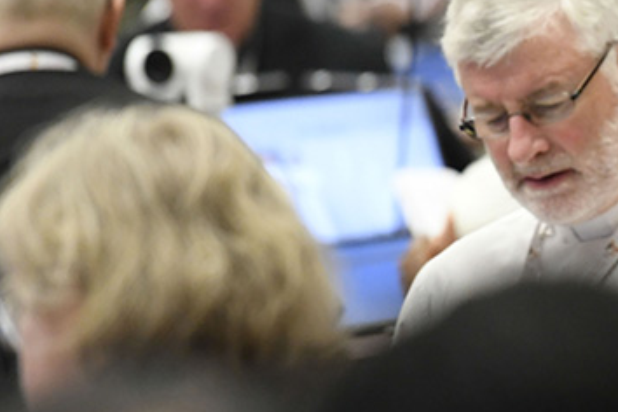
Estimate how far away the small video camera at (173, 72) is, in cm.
942.2
